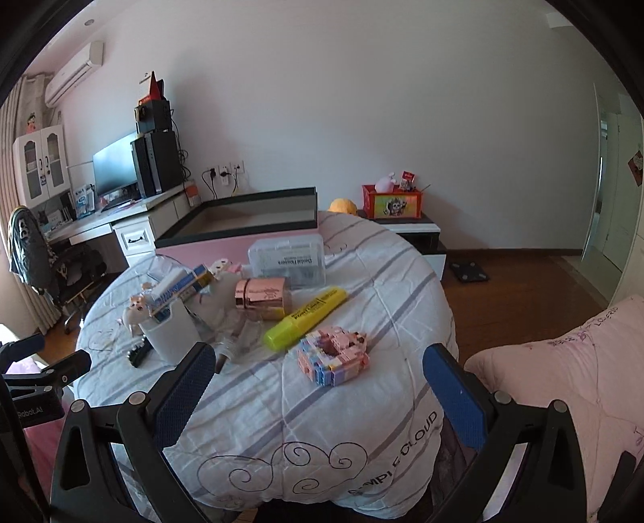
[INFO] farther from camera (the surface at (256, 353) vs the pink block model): The surface at (256, 353).
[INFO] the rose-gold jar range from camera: 9.6 inches.
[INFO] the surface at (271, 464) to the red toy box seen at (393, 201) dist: 54.5 inches.
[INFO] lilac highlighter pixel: Not visible.
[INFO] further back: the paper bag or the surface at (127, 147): Not in this picture.
